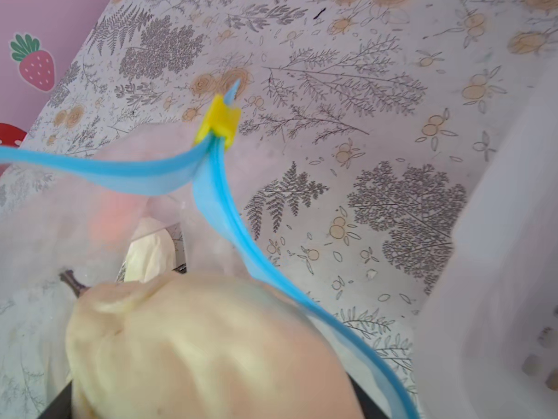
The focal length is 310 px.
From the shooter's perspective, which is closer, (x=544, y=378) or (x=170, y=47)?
(x=544, y=378)

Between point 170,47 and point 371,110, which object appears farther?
point 170,47

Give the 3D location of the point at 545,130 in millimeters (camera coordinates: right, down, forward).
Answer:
(92, -26, 133)

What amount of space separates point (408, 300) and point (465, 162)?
9.7 centimetres

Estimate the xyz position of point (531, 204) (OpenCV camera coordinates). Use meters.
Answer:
(0.084, -0.002, 0.127)

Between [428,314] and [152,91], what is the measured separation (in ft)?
1.28

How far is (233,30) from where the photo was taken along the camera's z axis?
14.64 inches

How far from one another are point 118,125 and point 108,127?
20mm

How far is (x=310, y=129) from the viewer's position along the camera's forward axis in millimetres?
290

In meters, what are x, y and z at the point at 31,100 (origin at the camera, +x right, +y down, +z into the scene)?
(-0.473, -0.198, 0.513)

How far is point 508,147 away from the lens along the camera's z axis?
135 millimetres

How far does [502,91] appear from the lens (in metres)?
0.25

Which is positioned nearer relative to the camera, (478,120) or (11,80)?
(478,120)

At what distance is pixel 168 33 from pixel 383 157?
345 millimetres

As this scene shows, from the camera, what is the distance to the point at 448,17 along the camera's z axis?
0.939 feet

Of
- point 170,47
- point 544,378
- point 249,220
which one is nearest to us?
point 544,378

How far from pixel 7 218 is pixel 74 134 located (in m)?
0.17

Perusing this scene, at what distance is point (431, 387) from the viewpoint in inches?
4.47

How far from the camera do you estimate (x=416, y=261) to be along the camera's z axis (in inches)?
9.00

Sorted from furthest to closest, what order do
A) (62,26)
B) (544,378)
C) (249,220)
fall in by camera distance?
(62,26) → (249,220) → (544,378)

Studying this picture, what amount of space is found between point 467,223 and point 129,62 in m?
0.47

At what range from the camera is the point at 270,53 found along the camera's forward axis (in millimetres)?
338

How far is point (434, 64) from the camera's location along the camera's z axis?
10.83 inches
